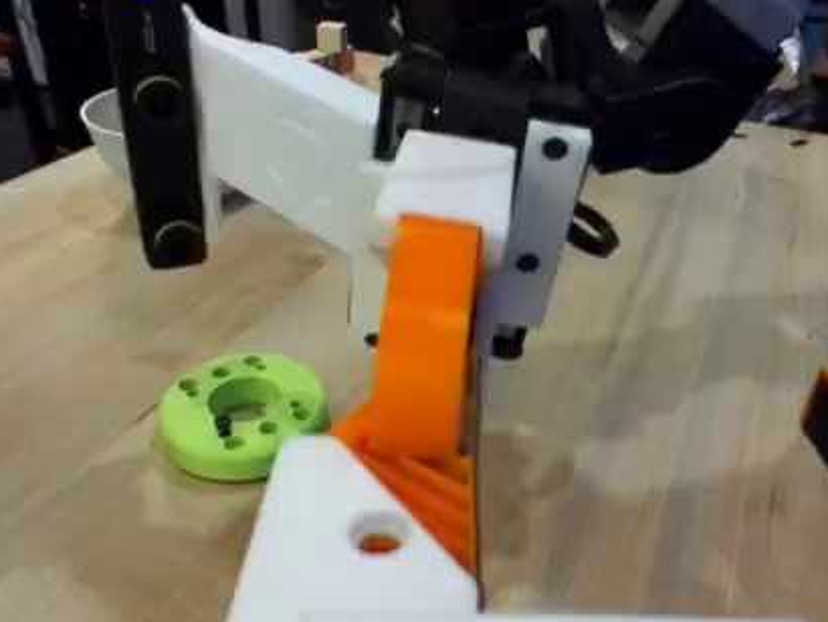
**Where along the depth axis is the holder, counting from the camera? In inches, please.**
14.8

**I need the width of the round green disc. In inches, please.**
3.4

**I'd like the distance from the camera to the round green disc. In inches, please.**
16.3

